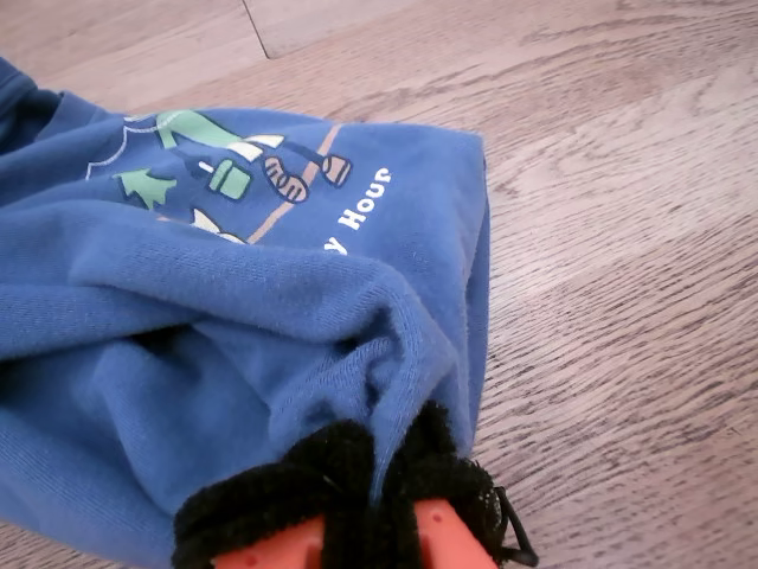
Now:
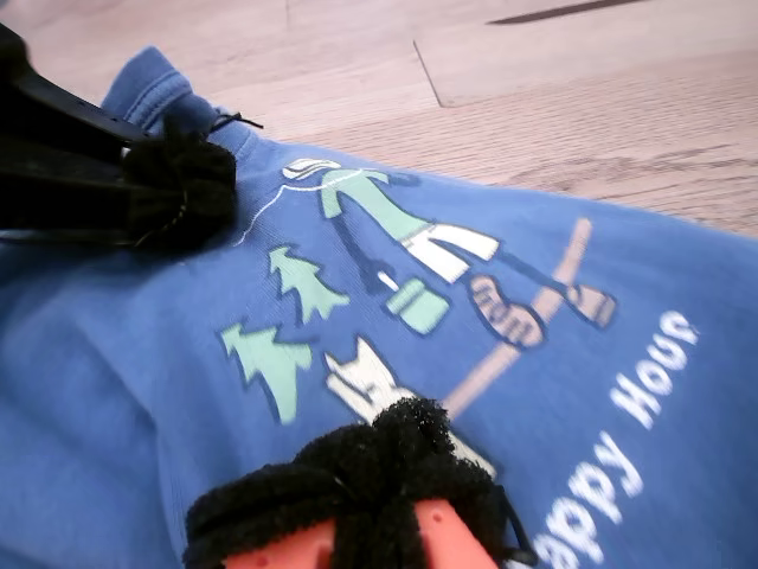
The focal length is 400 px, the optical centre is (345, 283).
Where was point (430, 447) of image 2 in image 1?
on the gripper
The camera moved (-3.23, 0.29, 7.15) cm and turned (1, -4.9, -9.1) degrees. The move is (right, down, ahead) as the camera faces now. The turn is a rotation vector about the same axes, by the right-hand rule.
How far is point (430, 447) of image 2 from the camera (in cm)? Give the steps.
In image 1: it moves with the camera, so can't triangulate
Depth by eye ≈ 8.5 cm
